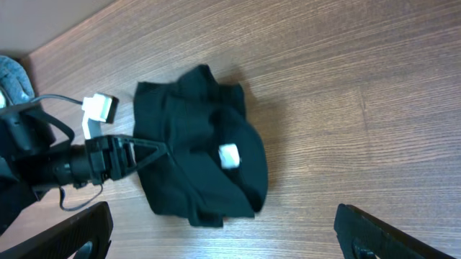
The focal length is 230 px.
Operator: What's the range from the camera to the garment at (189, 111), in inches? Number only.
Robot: 10.4
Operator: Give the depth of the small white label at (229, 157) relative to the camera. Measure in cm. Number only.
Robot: 28.5
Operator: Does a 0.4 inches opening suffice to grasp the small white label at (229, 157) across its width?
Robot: no
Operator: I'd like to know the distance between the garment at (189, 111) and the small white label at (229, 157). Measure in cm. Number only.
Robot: 7.4
